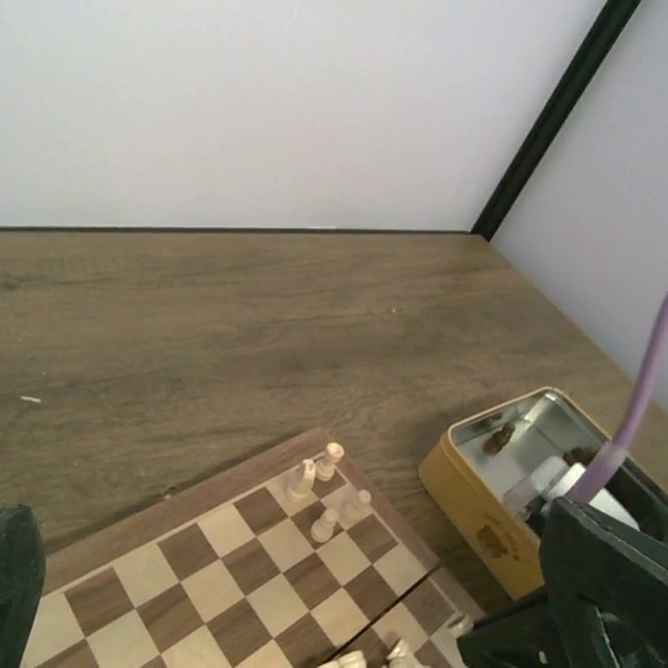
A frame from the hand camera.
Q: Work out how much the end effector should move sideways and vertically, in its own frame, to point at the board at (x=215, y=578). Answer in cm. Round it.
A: 5 cm to the left, 22 cm down.
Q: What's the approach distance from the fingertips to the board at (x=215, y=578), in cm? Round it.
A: About 18 cm.
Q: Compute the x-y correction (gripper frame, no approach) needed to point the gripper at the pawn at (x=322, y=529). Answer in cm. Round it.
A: 2 cm to the right, 21 cm down.
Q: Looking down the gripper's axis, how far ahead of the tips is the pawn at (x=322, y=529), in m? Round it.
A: About 0.22 m.
